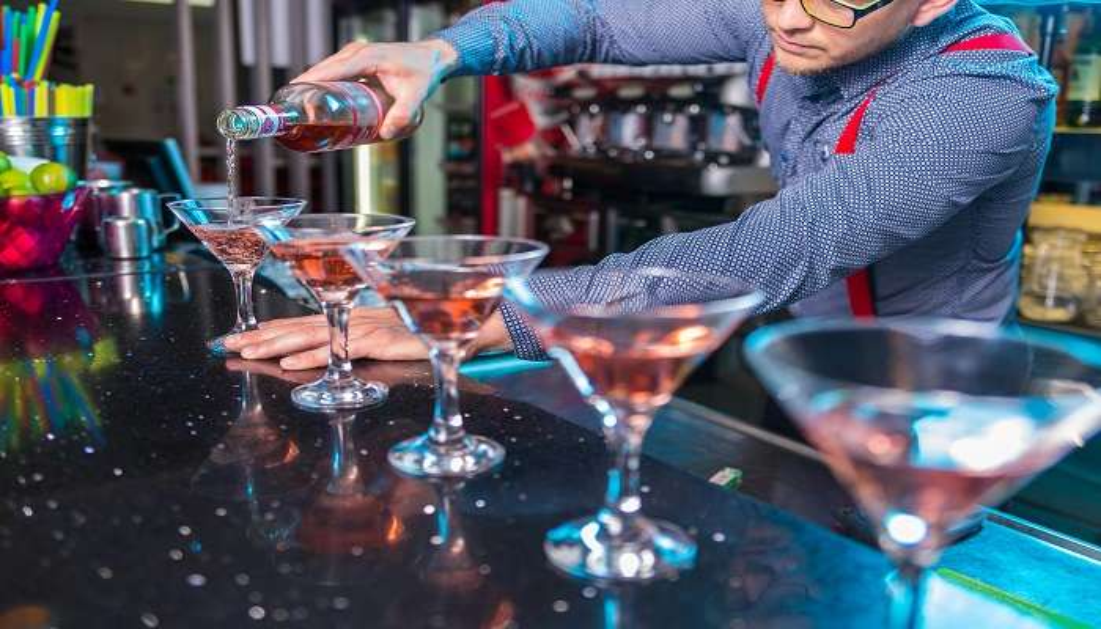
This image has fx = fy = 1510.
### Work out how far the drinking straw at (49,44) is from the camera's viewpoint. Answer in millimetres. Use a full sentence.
The drinking straw at (49,44) lies at roughly 1859 millimetres from the camera.

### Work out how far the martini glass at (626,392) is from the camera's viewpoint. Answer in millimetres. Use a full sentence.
The martini glass at (626,392) lies at roughly 968 millimetres from the camera.

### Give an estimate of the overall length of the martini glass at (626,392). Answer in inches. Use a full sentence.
The actual length of the martini glass at (626,392) is close to 8 inches.

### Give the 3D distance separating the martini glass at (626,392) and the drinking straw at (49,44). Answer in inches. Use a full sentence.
Between the martini glass at (626,392) and the drinking straw at (49,44), the distance is 46 inches.

